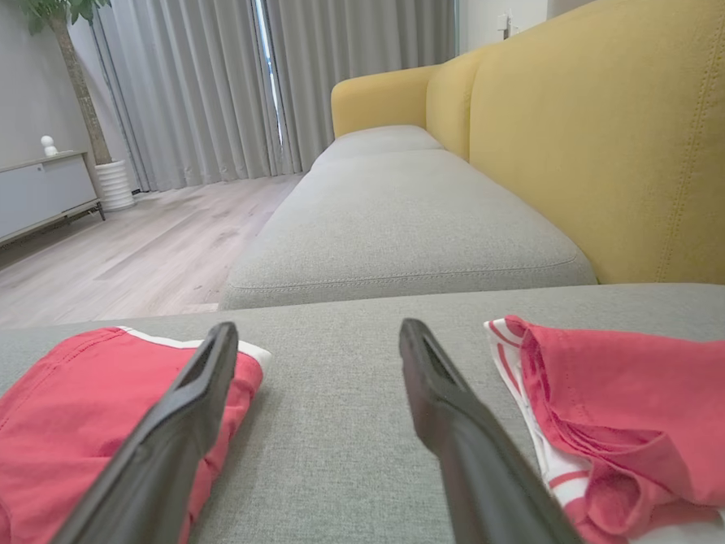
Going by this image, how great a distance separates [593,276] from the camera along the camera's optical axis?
592 millimetres

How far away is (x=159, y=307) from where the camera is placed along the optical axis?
1.310 metres

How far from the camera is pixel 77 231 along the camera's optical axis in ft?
8.322

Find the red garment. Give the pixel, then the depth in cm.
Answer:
(61, 431), 19.3 cm

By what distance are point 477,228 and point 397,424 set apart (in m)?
0.456

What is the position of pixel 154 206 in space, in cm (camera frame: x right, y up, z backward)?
(-166.6, 53.3, -306.8)

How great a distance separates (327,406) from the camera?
0.255m

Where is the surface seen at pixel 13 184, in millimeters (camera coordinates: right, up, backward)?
(-1922, 492, -1999)

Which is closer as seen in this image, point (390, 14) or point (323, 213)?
point (323, 213)

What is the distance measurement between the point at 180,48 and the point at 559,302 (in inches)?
153.40

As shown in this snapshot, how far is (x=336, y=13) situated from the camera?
3220 millimetres

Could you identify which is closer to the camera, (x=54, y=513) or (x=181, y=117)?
(x=54, y=513)

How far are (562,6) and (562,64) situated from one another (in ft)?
3.193

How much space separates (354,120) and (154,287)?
1.793 m

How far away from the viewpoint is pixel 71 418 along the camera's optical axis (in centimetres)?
19.9

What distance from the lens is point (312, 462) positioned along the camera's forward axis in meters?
0.215

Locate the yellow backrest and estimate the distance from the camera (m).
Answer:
[670,138], 0.491 m

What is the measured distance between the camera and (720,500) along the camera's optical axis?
0.158 meters

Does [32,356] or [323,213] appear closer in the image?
[32,356]
